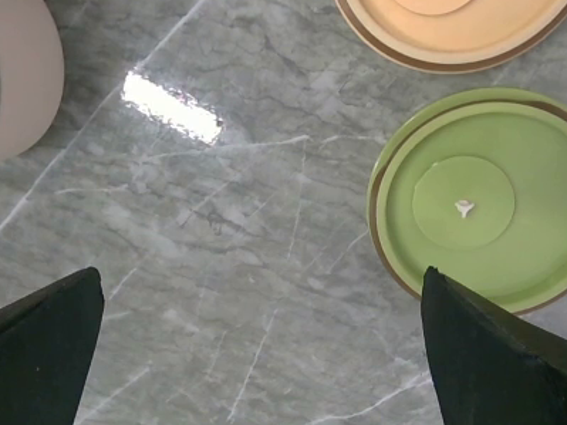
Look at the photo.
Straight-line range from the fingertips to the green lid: 6.2 inches.
